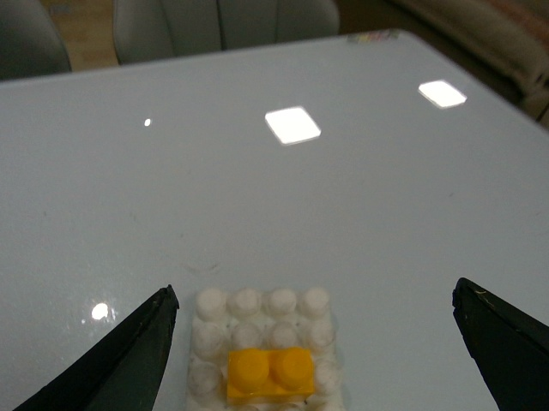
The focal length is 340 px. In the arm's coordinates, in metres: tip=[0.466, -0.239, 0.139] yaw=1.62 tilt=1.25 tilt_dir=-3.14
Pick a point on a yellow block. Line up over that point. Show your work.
Yellow block: pixel (275, 376)
Spot straight below the gripper: (249, 405)
Error right in the image: about 0.016 m
Error up in the image: about 0.016 m
Image right, in the arm's axes = (cos(yaw), sin(yaw)) = (cos(1.62), sin(1.62)) = (-0.049, 0.999)
Image up, in the arm's axes = (-sin(yaw), cos(yaw)) = (-0.999, -0.049)
Move = error right * image right + error up * image up = 0.016 * (-0.049, 0.999) + 0.016 * (-0.999, -0.049) = (-0.017, 0.015) m
New position = tip + move = (0.466, -0.239) + (-0.017, 0.015) = (0.449, -0.224) m
Length of the move = sqrt((-0.017)^2 + 0.015^2) = 0.023 m
Lined up to begin with (within 0.02 m)? 0.023 >= 0.02, so no
